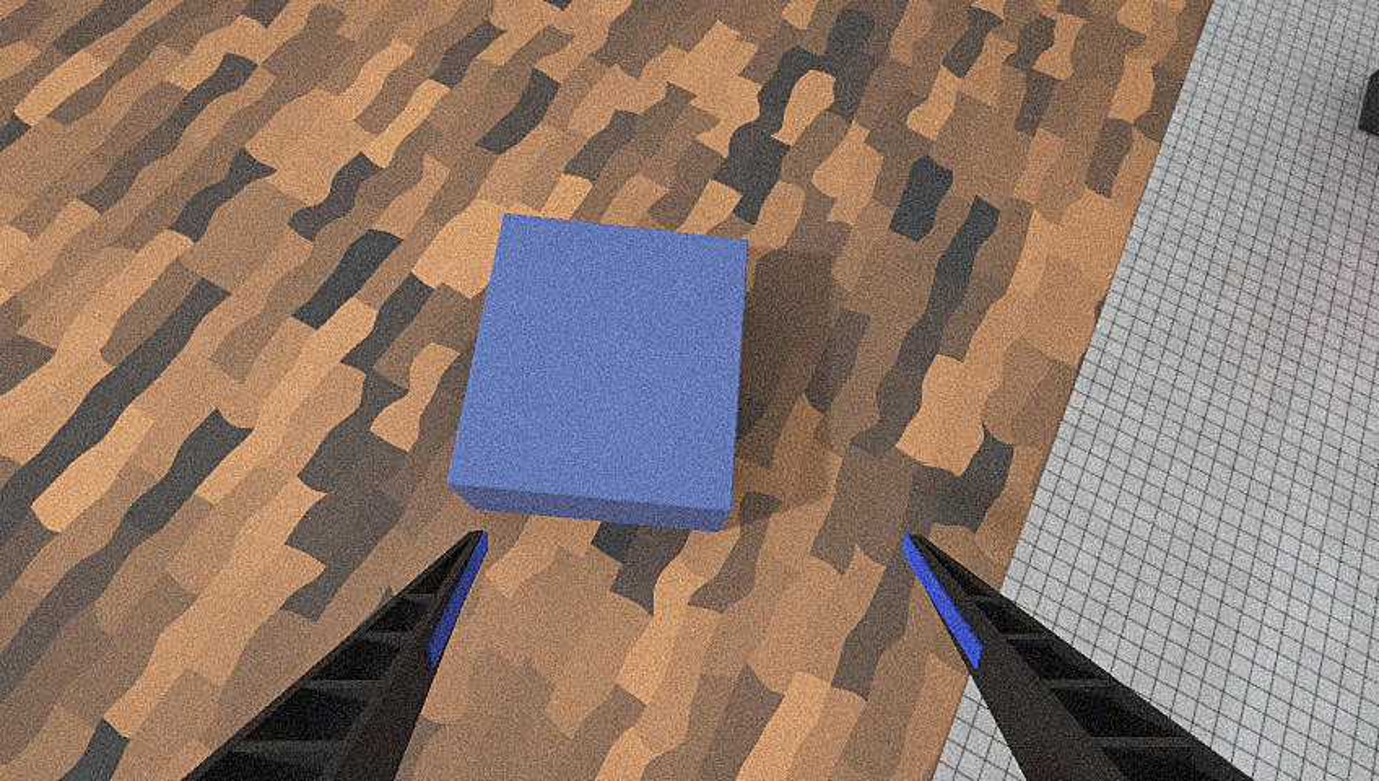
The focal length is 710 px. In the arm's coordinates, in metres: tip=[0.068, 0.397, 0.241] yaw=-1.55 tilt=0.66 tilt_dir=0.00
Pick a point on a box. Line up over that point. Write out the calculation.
Box: pixel (605, 376)
Where the gripper would land if lowered straight down: (669, 597)
Gap right in the picture ≈ -0.030 m
Gap up in the picture ≈ 0.084 m
Picture right, in the arm's axes = (cos(yaw), sin(yaw)) = (cos(-1.55), sin(-1.55)) = (0.021, -1.000)
Picture up, in the arm's axes = (-sin(yaw), cos(yaw)) = (1.000, 0.021)
Move = gap right × picture right + gap up × picture up = -0.030 × (0.021, -1.000) + 0.084 × (1.000, 0.021) = (0.083, 0.032) m
Target = tip + move = (0.068, 0.397) + (0.083, 0.032) = (0.151, 0.429) m
Length of the move = √(0.083² + 0.032²) = 0.089 m
Lined up to begin with (within 0.02 m)? 0.089 ≥ 0.02, so no
